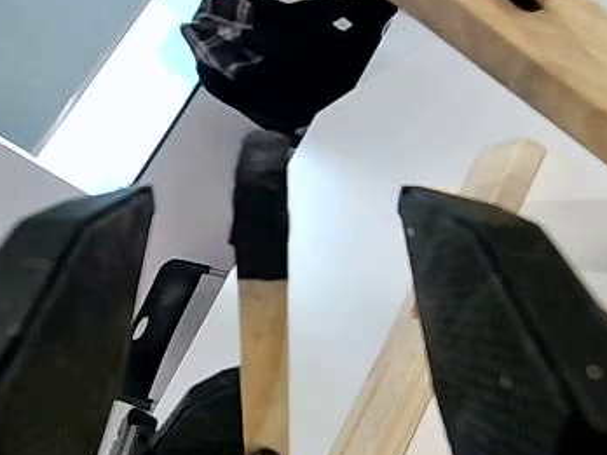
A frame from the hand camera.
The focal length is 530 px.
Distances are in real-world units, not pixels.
Distance, the spot at pixel x=49, y=258 to the spot at pixel x=522, y=18? Answer in a sentence.
Answer:
They're about 15.8 cm apart.
Distance, the spot at pixel x=531, y=79 to the spot at pixel x=395, y=379? Answer in a sentence.
Answer:
They're about 19.0 cm apart.
Distance, the spot at pixel x=61, y=222 to the spot at pixel x=497, y=210? Answer in a sentence.
Answer:
They're about 6.4 cm apart.
Work out how far the spot at pixel x=49, y=258 is from the camera's viewpoint. Answer in a sentence.
Answer:
It's roughly 6.5 cm from the lens.
Give me the range from the camera to the spot at pixel x=497, y=210. Answer in a sentence.
Answer:
That's 8.3 cm.
I need to know which of the spot at pixel x=531, y=79 and the spot at pixel x=61, y=222 is farther from the camera. Tell me briefly.
Answer:
Looks like the spot at pixel x=531, y=79.
If I'm looking through this camera, how far away is the spot at pixel x=395, y=379? Answer in a sentence.
Answer:
It's roughly 30.9 cm from the lens.
How far from the camera would you say the spot at pixel x=522, y=18 is? Tell me briefly.
Answer:
Maybe 16.7 cm.
